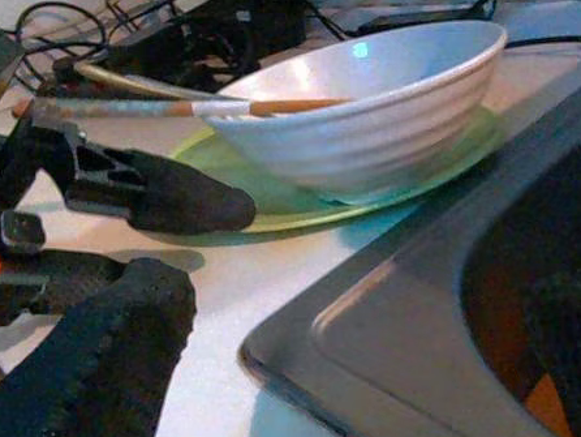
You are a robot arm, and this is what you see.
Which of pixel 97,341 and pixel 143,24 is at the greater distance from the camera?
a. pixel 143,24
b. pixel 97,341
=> a
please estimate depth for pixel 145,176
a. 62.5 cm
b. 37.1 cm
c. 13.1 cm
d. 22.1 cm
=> d
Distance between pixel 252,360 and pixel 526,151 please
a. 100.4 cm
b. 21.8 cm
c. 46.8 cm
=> b
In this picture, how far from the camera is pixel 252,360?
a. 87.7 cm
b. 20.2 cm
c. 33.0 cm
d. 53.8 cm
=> b
